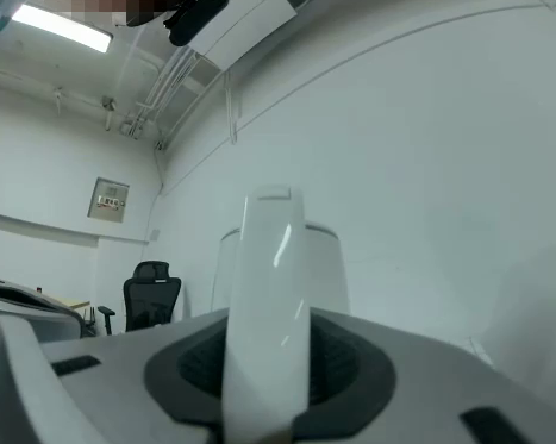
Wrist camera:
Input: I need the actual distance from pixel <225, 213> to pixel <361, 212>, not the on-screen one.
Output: Roughly 82.9 centimetres
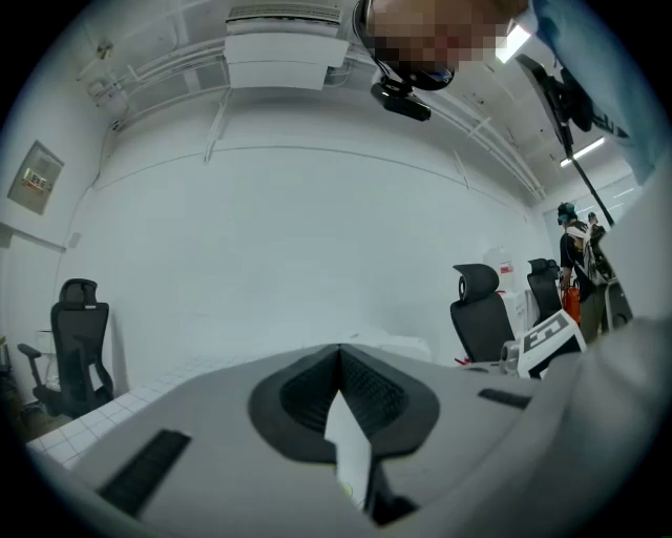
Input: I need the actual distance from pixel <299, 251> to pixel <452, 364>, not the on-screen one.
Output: Roughly 139.1 centimetres
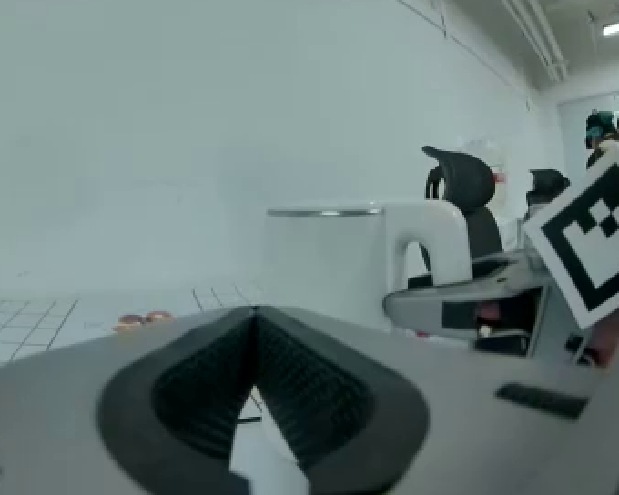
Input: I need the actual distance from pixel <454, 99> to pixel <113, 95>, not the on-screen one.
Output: Roughly 160.0 centimetres
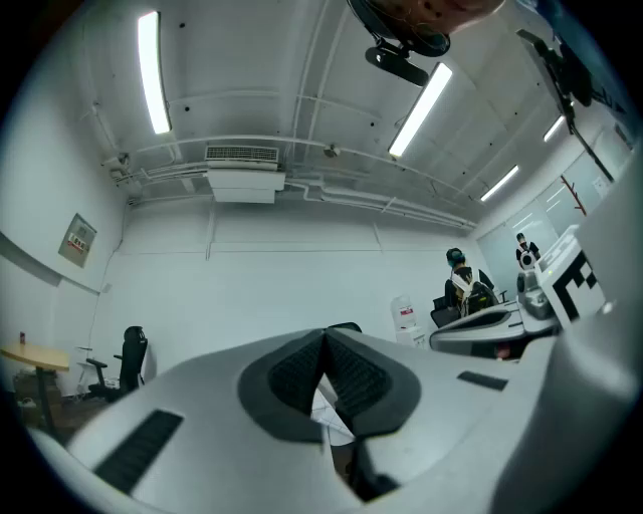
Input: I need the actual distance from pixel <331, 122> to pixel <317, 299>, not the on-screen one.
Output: Roughly 216.6 centimetres
